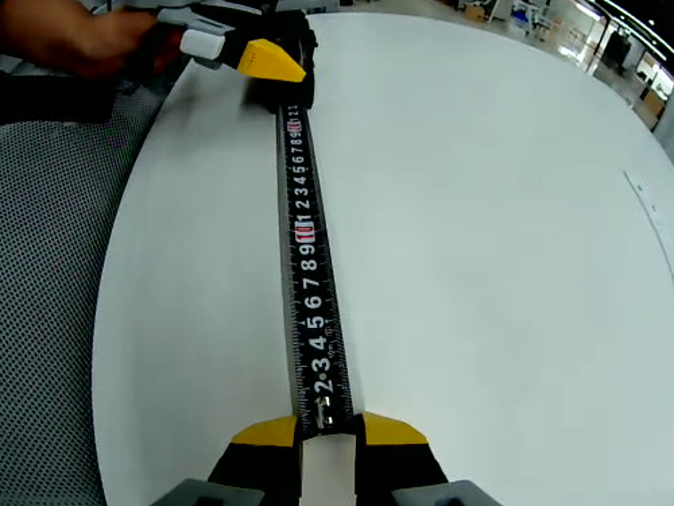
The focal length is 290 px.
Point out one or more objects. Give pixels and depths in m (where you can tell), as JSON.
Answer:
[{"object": "blade", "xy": [302, 270], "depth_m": 0.135}, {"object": "grey mesh chair", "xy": [4, 311]}, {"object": "case", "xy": [297, 45], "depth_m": 0.200}]

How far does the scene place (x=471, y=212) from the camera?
6.92 inches

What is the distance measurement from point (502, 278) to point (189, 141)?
26.4 centimetres

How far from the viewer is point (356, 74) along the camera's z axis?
253 millimetres

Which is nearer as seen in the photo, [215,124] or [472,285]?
[472,285]

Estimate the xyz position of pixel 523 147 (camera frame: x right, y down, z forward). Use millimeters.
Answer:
(173, -101, 212)

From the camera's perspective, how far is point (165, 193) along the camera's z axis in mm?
186

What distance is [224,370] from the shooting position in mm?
132

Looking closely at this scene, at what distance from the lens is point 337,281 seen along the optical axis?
0.154 m

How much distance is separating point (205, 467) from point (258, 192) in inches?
6.73

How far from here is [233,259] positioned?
6.30 inches

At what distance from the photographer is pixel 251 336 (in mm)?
140

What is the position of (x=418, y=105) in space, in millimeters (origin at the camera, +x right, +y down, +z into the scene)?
(74, -135, 228)

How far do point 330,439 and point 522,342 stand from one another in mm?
121

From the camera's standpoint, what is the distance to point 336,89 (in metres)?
0.239

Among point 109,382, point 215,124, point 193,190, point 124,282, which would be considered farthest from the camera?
point 215,124

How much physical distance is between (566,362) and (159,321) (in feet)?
0.840

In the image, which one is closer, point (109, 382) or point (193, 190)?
point (109, 382)
